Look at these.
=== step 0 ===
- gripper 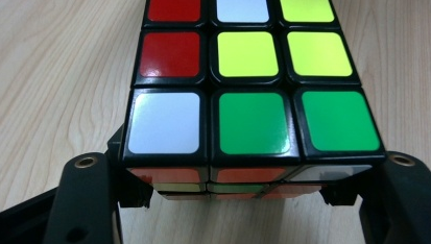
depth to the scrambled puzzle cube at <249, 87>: 0.066 m
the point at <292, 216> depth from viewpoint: 0.110 m
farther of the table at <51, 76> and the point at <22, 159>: the table at <51, 76>
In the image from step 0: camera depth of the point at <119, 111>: 0.137 m
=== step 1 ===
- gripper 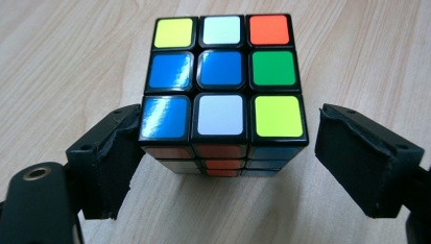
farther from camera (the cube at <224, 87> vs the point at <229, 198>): the point at <229, 198>
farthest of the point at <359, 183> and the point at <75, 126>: the point at <75, 126>
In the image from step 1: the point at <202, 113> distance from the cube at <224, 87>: 0.011 m
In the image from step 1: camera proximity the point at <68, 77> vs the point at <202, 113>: the point at <202, 113>
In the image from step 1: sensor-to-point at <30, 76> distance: 0.160 m
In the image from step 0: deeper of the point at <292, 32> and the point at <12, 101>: the point at <12, 101>
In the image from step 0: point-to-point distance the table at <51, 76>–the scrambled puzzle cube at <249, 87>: 0.147 m
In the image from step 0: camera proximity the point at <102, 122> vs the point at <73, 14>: the point at <102, 122>
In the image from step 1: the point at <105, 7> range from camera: 0.183 m
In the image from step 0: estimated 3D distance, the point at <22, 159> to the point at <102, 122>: 0.048 m
